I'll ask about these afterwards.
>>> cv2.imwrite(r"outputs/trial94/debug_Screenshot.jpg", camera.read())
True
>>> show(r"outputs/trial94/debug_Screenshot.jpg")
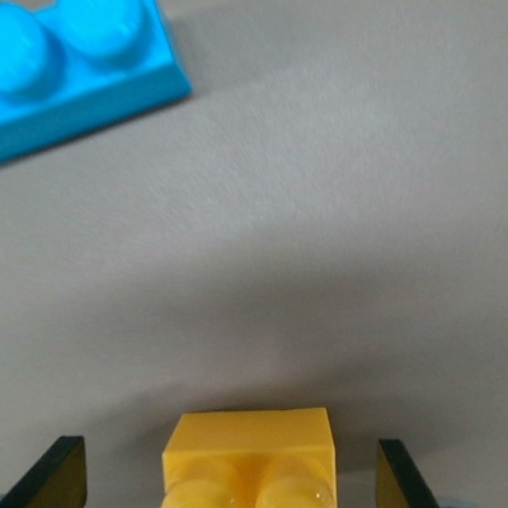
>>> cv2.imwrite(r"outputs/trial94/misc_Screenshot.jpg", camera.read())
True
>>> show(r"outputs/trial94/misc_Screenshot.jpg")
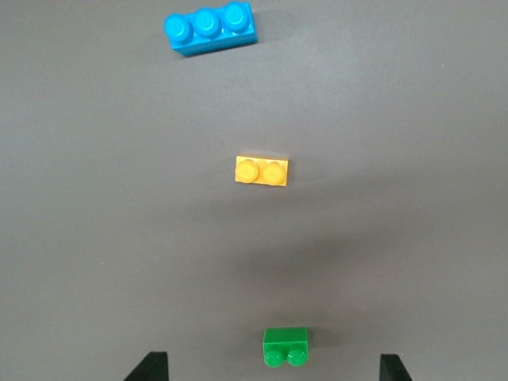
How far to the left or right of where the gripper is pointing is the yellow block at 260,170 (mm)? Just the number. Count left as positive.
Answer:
36
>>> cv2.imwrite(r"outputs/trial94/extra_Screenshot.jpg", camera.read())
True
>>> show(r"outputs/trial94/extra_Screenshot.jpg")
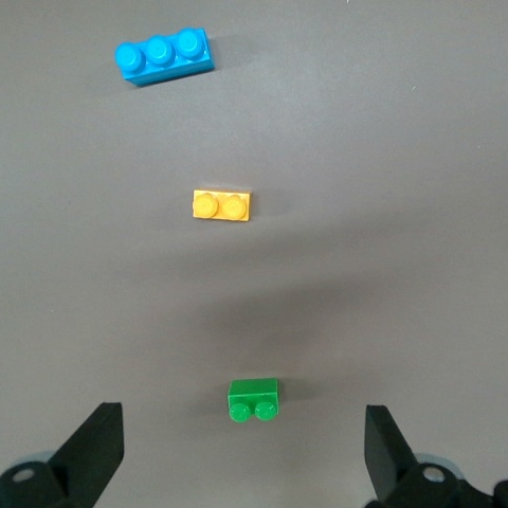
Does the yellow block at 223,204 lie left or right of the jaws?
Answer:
left
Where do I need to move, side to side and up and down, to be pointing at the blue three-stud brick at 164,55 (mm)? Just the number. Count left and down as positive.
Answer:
[98, -243]
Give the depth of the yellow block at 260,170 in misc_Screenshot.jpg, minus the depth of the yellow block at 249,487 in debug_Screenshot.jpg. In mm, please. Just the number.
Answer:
258
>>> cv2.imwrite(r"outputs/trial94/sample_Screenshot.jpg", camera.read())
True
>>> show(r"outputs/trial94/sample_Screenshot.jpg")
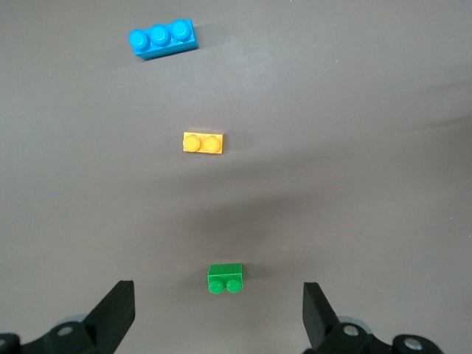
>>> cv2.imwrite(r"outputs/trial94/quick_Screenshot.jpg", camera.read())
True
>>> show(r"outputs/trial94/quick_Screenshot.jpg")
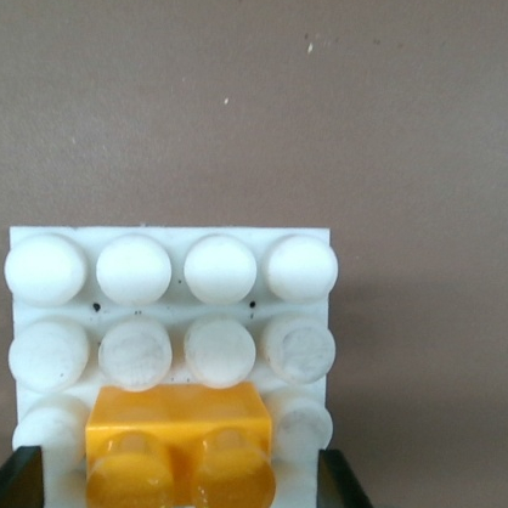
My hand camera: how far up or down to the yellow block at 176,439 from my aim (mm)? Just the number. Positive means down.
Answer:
-9
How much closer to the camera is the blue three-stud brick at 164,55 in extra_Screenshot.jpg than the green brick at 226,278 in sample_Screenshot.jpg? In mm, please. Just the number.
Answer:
106
